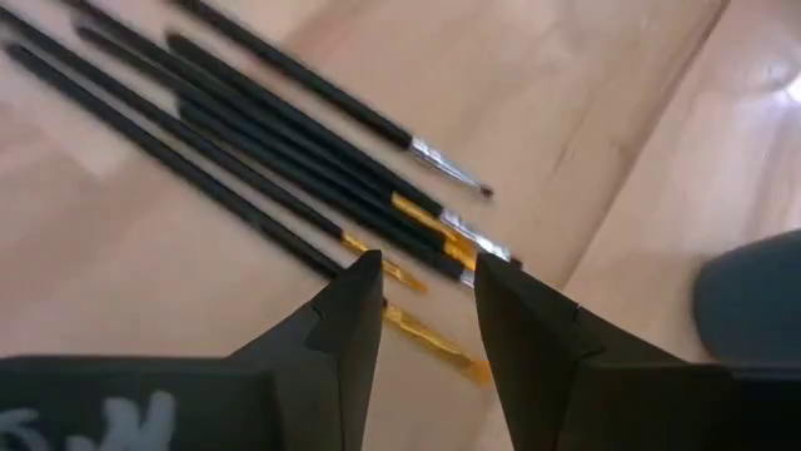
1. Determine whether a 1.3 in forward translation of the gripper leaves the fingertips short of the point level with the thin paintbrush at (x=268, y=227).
No
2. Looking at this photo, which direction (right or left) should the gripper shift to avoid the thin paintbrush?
Right
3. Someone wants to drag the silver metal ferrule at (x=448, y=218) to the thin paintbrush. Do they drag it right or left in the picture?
Left
